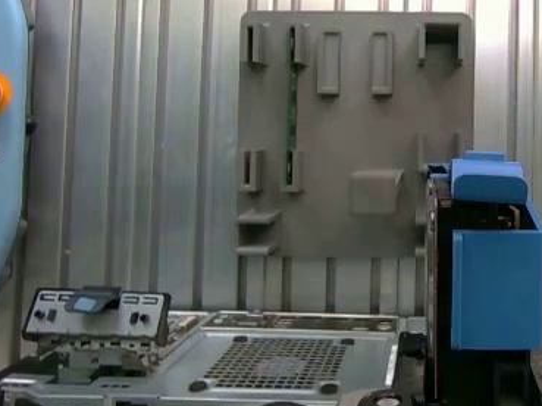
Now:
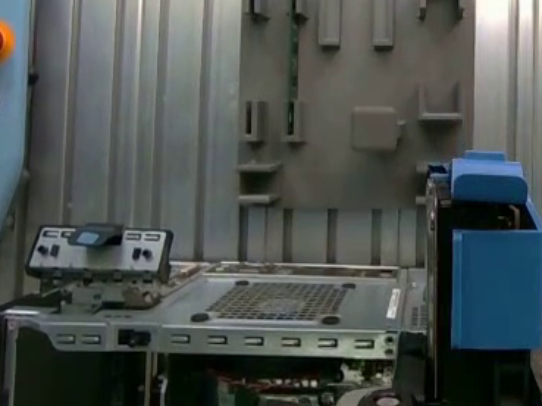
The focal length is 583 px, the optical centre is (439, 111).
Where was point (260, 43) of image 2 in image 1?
[259, 91]
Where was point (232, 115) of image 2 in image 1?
[231, 162]
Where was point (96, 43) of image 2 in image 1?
[94, 90]
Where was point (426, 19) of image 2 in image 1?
[425, 67]
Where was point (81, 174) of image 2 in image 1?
[79, 221]
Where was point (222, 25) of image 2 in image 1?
[220, 72]
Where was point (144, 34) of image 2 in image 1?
[142, 81]
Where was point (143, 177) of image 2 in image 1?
[141, 224]
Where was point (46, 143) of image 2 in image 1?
[44, 190]
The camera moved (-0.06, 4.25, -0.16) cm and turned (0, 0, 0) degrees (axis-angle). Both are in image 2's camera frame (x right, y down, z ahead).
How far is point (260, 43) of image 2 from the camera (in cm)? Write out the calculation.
Same point in image 1: (259, 91)
Lens distortion: small
Without the rotation = (259, 91) rotated by (0, 0, 0) degrees = (259, 91)
Parallax in y = 91 - 43 = 48 px
Pixels from centre = 91 - 111 = -20 px
Depth = (focal length * move down - pixels from centre * move ahead) / parallax = (583 * 4.25 - (-20) * (-0.16)) / 48 = (2477.75 - 3.2) / 48 = 2474.55 / 48 = 51.6 cm
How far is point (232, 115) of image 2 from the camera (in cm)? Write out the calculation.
Same point in image 1: (231, 162)
Lens distortion: small
Without the rotation = (231, 162) rotated by (0, 0, 0) degrees = (231, 162)
Parallax in y = 162 - 115 = 47 px
Pixels from centre = 162 - 111 = 51 px
Depth = (focal length * move down - pixels from centre * move ahead) / parallax = (583 * 4.25 - 51 * (-0.16)) / 47 = (2477.75 - (-8.16)) / 47 = 2485.91 / 47 = 52.9 cm
